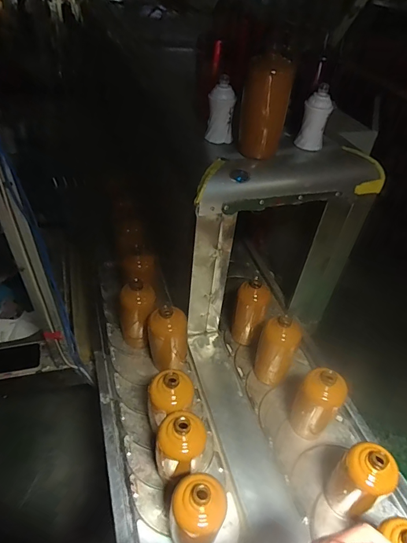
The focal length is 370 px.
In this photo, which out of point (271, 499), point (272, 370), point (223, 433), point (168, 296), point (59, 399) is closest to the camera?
point (271, 499)

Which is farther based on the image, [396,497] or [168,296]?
[168,296]

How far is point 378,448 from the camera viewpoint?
1.888 feet

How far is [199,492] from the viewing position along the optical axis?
516 mm

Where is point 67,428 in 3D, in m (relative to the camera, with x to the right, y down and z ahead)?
(-0.487, 0.562, 1.330)

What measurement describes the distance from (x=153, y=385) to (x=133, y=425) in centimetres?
16.7

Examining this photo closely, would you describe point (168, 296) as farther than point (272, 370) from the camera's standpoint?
Yes

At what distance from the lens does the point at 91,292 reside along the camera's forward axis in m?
1.083

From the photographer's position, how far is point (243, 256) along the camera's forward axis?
4.129 ft

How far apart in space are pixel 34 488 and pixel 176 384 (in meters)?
0.945

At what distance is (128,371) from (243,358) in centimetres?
28.1

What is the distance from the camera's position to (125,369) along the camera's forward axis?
0.862 m

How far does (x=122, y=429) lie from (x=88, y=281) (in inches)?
19.59

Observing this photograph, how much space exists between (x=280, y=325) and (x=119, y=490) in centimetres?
43.8

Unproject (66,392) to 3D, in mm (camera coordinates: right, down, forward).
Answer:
(-490, 435, 1338)

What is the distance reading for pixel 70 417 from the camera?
1340 millimetres

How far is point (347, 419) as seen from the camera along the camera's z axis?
0.804m

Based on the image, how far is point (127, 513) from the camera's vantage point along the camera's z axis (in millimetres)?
644

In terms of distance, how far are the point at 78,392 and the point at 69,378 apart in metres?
0.495

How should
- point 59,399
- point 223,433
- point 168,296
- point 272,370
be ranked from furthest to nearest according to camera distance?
point 59,399 > point 168,296 > point 272,370 > point 223,433

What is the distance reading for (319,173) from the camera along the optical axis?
2.566ft

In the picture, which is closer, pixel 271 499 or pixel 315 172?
pixel 271 499

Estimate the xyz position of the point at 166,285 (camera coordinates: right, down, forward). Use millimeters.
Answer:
(-106, 41, 1067)
